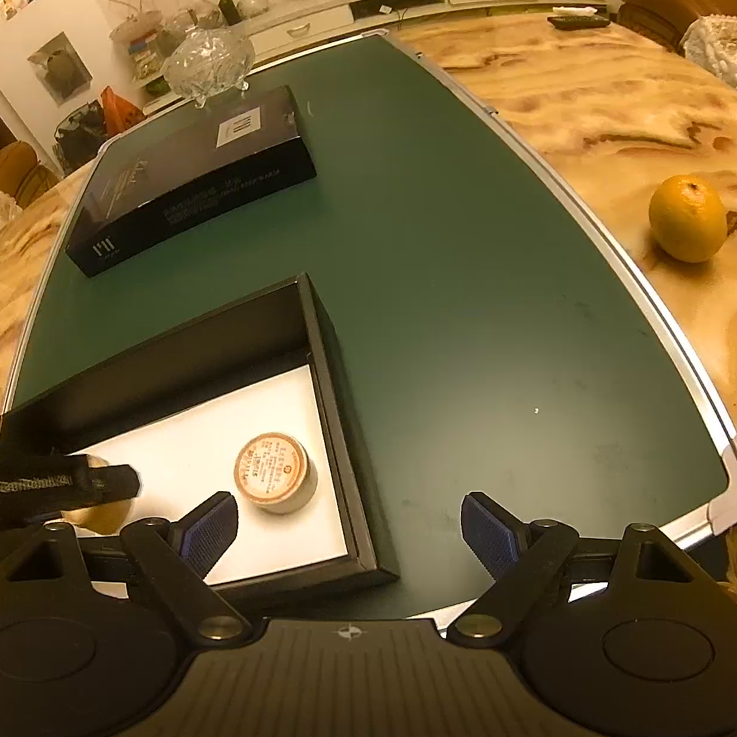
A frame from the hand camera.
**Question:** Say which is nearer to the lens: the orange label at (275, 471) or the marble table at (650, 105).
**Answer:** The orange label.

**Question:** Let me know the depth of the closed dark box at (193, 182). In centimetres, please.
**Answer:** 35.9 centimetres.

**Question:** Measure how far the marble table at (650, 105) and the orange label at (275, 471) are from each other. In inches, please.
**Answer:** 22.9 inches.

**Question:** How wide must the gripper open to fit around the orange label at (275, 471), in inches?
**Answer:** 1.4 inches.

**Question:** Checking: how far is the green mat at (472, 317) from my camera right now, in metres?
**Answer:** 0.266 metres.

